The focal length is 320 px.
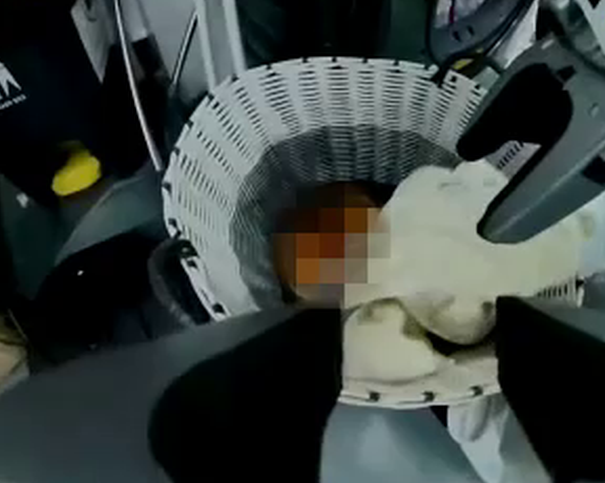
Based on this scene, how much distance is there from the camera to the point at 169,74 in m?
0.766

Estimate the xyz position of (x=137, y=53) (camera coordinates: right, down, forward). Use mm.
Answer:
(-505, -484, 809)

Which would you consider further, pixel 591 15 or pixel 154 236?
pixel 154 236

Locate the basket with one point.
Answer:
(232,152)

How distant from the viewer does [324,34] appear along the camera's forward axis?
41.9 centimetres

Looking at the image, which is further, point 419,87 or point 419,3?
point 419,87

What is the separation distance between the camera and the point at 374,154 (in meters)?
0.523

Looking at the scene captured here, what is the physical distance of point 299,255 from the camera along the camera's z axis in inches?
22.49

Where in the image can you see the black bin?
(51, 45)

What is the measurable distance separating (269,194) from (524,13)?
67.5 centimetres

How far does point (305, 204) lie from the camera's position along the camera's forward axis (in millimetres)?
598

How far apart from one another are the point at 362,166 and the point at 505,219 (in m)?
0.434

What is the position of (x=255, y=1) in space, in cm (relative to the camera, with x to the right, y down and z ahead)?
(-13.1, -46.8, 54.3)

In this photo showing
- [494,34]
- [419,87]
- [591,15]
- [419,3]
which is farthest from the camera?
[494,34]

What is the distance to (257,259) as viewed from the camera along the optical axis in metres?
0.490

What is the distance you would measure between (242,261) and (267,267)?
96 millimetres

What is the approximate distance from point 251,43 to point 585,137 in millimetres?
777

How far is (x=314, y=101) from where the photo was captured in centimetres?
42.2

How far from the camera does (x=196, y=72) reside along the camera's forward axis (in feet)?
2.580
